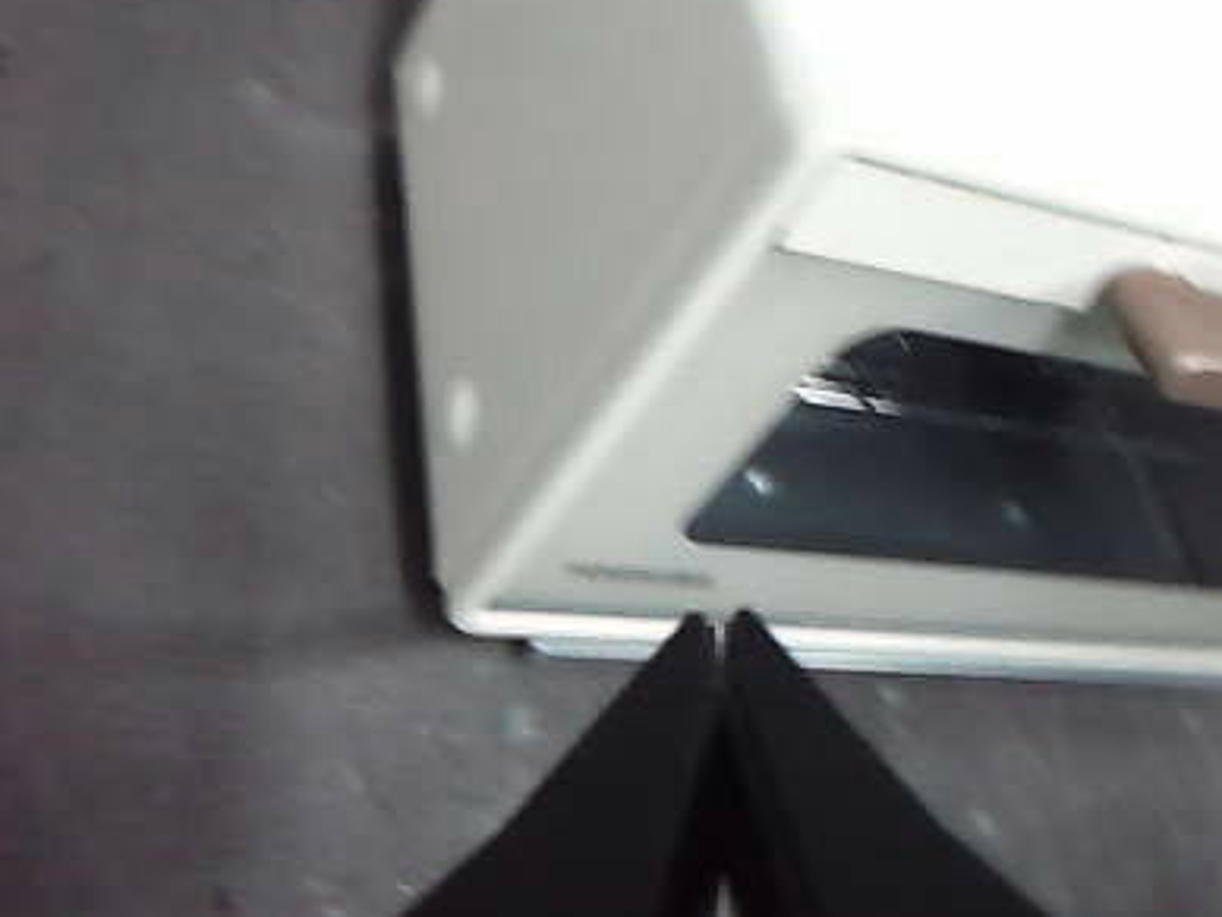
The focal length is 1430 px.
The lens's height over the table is 32.5 cm.
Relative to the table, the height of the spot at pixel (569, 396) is 10.8 cm.
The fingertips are 23.1 cm off the table.
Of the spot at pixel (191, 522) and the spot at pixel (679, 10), the spot at pixel (191, 522) is lower.
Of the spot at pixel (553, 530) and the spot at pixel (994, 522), the spot at pixel (553, 530) is higher.
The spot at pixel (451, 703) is 0.0 cm above the table.
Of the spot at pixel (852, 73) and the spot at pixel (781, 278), the spot at pixel (852, 73) is higher.
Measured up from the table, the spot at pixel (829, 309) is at 16.1 cm.
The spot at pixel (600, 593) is 4.4 cm above the table.
